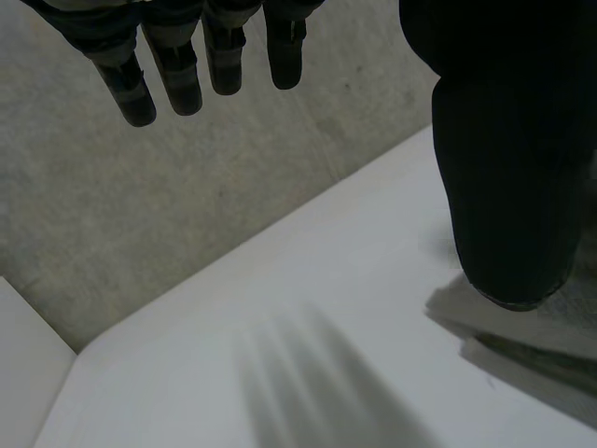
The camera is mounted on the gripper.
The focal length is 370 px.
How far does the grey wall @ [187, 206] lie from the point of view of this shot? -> Maybe 648 mm.
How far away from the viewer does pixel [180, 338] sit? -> Somewhere near 476 mm.
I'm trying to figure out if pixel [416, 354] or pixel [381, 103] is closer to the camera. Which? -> That's pixel [416, 354].
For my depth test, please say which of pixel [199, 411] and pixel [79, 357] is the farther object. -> Pixel [79, 357], I'd say.
